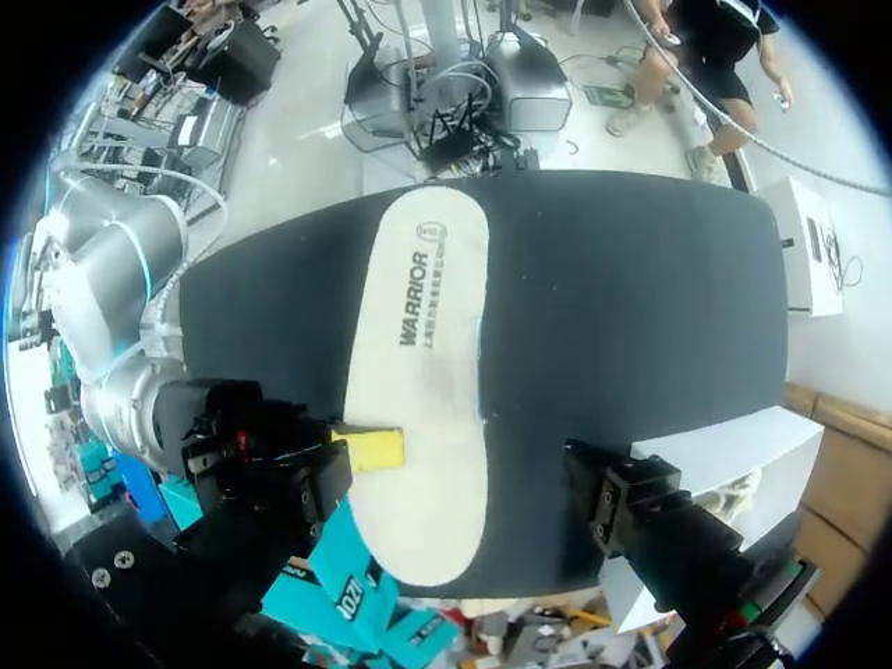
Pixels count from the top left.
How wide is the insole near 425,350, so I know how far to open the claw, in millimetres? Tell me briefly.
Edge to edge, the insole near 425,350 spans 71 mm.
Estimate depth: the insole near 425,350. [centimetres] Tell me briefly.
Seen from the camera, the insole near 425,350 lies at a depth of 15.4 cm.
